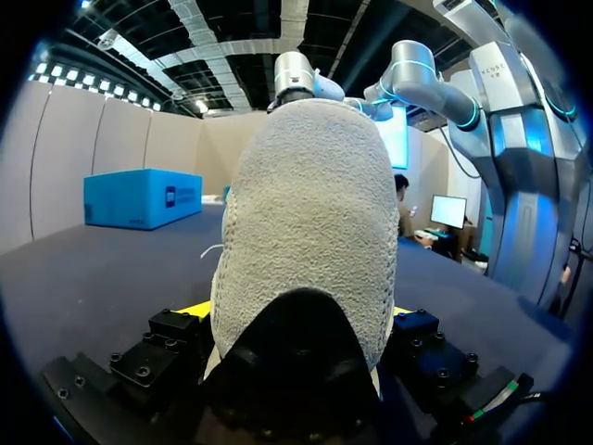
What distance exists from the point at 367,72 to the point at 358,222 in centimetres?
481.2

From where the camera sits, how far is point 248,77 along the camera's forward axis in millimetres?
3802

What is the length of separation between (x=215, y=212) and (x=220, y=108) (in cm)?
590.6

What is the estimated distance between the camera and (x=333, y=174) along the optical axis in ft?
0.205

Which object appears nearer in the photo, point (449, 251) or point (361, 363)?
point (361, 363)

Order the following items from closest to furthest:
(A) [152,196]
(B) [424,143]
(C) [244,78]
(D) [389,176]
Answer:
(D) [389,176]
(A) [152,196]
(B) [424,143]
(C) [244,78]

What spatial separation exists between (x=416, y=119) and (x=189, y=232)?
4.733 m

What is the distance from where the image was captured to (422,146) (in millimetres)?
2099

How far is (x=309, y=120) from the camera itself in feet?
0.214

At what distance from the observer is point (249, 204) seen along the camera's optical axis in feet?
0.213

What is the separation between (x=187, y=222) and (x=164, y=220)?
0.238 feet

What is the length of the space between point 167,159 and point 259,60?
132.69 inches

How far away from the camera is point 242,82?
3891 millimetres

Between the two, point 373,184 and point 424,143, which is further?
point 424,143

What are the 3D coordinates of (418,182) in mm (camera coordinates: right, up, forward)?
(1627, 591, 2175)

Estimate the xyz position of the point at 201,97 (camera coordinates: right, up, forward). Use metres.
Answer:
(-2.755, 3.801, 4.366)

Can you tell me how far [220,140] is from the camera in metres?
2.360

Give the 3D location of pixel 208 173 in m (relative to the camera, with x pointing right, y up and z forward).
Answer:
(-1.188, 0.725, 2.422)

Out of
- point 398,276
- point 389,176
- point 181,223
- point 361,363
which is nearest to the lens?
point 361,363

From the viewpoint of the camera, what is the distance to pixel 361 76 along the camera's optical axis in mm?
3279

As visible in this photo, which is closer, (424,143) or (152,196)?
(152,196)

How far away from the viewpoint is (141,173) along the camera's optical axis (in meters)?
0.328

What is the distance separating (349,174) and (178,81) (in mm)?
5969
